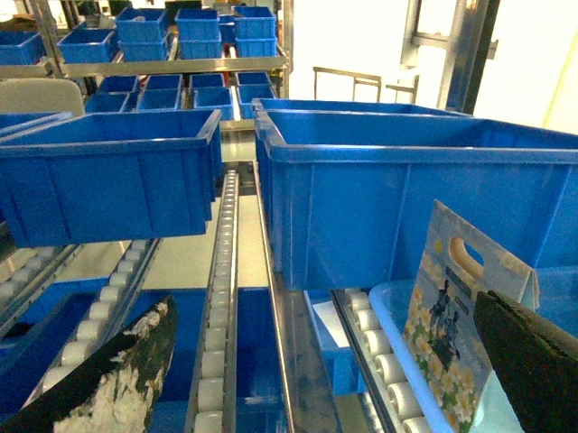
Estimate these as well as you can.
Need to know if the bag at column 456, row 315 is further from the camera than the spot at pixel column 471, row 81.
No.

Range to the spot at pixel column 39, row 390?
Approx. 33.6 centimeters.

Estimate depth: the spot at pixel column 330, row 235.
Approx. 39.5 centimeters.

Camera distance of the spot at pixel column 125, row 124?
Approx. 89.4 centimeters.

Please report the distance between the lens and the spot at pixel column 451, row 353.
Approx. 28.7 centimeters.

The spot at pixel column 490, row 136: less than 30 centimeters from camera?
No.

